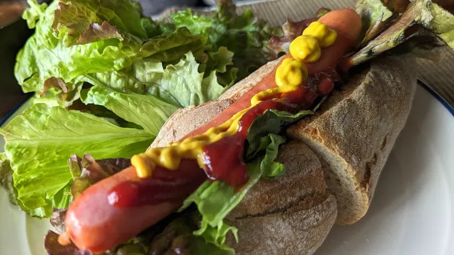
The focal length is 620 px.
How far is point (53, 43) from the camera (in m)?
0.352
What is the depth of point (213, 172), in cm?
24.3
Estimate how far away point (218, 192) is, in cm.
24.3
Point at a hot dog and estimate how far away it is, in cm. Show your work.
Location: (137, 218)
Edges: (74, 244), (359, 25)
Apparent size = sqrt((359 - 74)**2 + (244 - 25)**2) = 359 px
Physical size ~ 13.8 cm
Depth = focal length * physical size / apparent size = 620 * 13.8 / 359 = 23.8 cm
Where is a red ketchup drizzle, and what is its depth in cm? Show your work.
Location: (218, 153)
Edges: (115, 206), (338, 77)
Apparent size = sqrt((338 - 115)**2 + (206 - 77)**2) = 258 px
Physical size ~ 10.3 cm
Depth = focal length * physical size / apparent size = 620 * 10.3 / 258 = 24.8 cm
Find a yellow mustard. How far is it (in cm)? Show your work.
Location: (231, 127)
Edges: (138, 176), (334, 38)
Apparent size = sqrt((334 - 138)**2 + (176 - 38)**2) = 240 px
Physical size ~ 9.8 cm
Depth = focal length * physical size / apparent size = 620 * 9.8 / 240 = 25.3 cm
